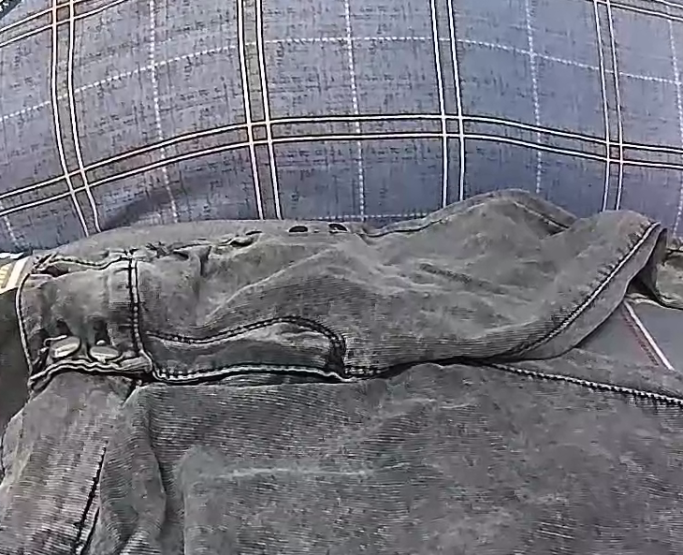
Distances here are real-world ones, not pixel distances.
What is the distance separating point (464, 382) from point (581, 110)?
1.214 ft

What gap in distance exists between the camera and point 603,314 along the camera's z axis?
0.344 meters

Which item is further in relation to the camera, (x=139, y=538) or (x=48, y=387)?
(x=48, y=387)

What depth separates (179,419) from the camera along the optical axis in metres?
0.232

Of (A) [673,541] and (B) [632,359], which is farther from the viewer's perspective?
(B) [632,359]

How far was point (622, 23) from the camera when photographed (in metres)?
0.495

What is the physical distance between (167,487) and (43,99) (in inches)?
16.97

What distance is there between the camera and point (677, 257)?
50.8cm

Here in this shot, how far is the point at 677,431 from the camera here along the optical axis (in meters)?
0.258

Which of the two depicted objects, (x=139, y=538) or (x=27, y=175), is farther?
(x=27, y=175)

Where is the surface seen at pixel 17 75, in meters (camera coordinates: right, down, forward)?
(-0.293, -0.214, 0.468)

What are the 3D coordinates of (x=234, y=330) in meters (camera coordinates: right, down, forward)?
(-0.053, 0.026, 0.285)

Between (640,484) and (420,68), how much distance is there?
0.389m

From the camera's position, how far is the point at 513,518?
204 millimetres

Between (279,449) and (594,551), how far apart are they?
0.449 ft

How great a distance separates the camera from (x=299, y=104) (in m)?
0.497

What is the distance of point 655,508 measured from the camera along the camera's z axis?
0.216 m

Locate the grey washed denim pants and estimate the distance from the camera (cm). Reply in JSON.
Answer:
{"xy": [432, 510], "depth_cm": 20.5}
